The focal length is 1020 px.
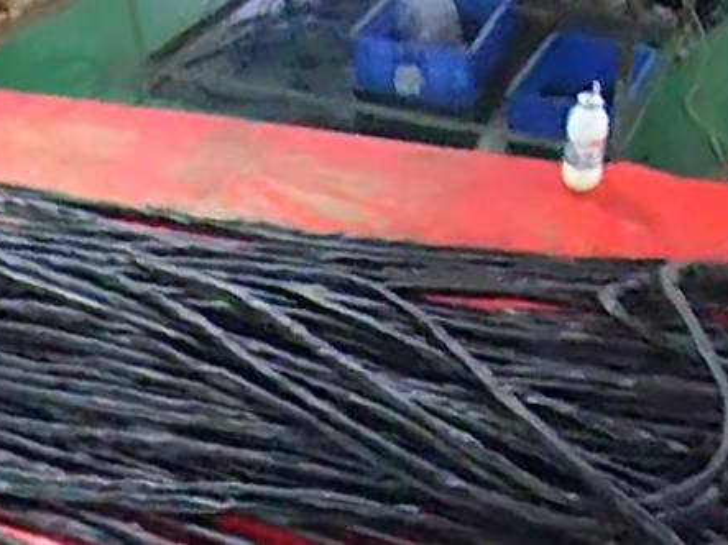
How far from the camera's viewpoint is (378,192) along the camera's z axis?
150.0 cm

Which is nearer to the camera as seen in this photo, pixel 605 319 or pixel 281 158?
pixel 605 319

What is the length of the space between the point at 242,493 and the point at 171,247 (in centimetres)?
42.2

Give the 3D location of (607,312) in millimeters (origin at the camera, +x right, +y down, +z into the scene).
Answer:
(284, 47, 1190)

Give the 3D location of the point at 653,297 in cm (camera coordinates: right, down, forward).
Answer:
(33.6, 3.0, 118.2)

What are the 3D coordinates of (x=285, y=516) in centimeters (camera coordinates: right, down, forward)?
(-7.9, 24.3, 101.1)

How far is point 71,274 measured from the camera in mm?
1232

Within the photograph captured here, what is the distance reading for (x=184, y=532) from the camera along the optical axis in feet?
3.272

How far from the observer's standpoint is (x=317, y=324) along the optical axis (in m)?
1.157

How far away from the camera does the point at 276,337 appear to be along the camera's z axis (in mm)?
1142

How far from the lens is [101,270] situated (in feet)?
4.032

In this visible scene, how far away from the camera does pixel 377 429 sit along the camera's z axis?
3.423 feet

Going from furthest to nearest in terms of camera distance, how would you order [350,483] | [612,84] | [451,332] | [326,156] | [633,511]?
1. [612,84]
2. [326,156]
3. [451,332]
4. [350,483]
5. [633,511]

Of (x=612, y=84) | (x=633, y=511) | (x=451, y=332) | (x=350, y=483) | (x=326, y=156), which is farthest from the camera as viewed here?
(x=612, y=84)

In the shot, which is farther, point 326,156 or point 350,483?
point 326,156

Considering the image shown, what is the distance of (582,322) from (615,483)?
0.903 ft

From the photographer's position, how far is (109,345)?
3.807 ft

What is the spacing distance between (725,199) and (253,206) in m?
0.725

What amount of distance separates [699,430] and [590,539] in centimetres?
17.1

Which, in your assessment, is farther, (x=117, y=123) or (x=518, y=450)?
(x=117, y=123)

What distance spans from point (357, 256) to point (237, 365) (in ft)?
0.876

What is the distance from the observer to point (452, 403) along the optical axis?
105.8cm

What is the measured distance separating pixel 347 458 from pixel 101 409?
11.11 inches
